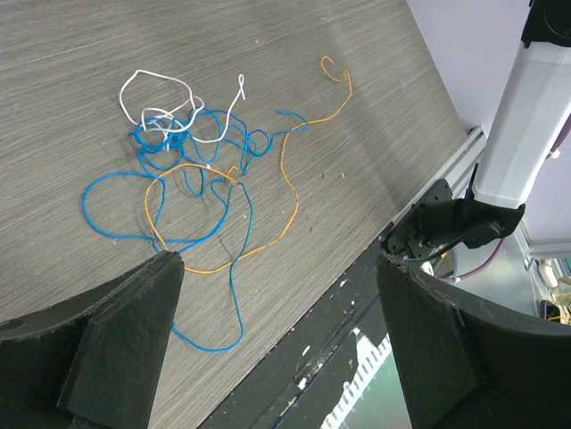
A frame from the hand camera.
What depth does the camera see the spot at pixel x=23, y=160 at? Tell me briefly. The z-distance from the camera to the spot at pixel x=23, y=160 is 26 centimeters.
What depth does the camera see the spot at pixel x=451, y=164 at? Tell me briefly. The z-distance from the camera to the spot at pixel x=451, y=164 is 62 centimeters.
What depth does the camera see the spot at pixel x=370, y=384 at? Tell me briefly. The z-distance from the camera to the spot at pixel x=370, y=384 is 43 centimeters.
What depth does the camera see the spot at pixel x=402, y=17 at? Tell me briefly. The z-distance from the camera to the spot at pixel x=402, y=17 is 60 centimeters.
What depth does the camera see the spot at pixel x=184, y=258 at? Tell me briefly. The z-distance from the camera to the spot at pixel x=184, y=258 is 32 centimeters.
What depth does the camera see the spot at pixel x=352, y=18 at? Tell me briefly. The z-distance from the camera to the spot at pixel x=352, y=18 is 52 centimeters.
